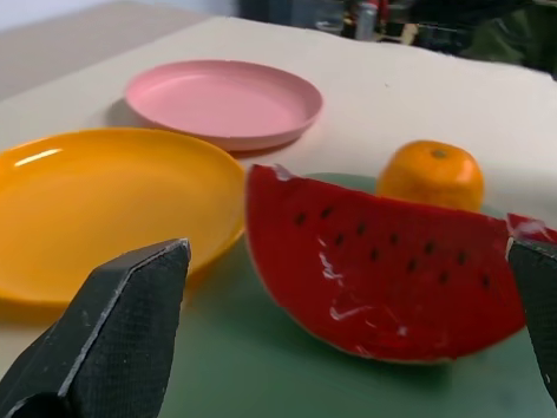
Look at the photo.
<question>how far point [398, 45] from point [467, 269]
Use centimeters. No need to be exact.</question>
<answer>64</answer>
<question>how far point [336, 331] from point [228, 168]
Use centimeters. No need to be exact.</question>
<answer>18</answer>
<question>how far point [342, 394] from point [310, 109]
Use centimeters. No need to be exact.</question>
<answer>32</answer>
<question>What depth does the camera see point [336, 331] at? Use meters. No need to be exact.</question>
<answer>0.23</answer>
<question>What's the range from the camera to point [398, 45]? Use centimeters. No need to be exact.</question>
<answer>76</answer>
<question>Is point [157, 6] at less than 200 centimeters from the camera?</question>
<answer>Yes</answer>
